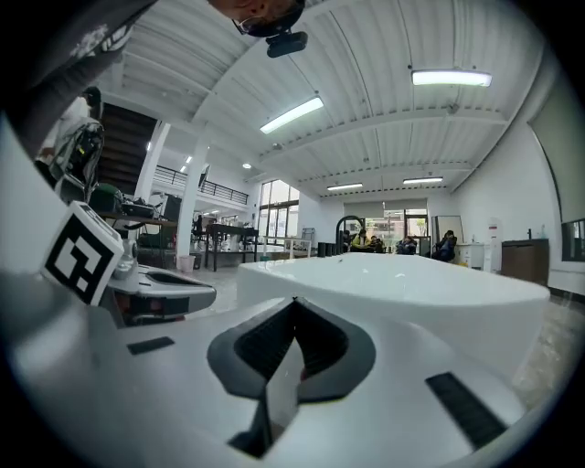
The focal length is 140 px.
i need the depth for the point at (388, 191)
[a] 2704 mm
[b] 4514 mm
[b] 4514 mm
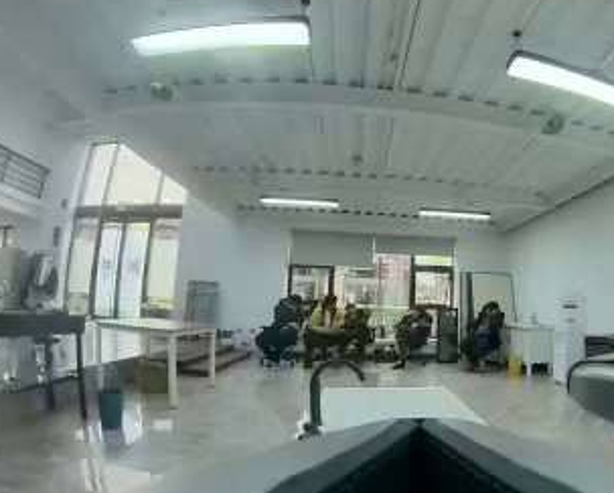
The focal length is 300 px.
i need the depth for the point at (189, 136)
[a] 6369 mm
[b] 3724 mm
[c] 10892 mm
[b] 3724 mm
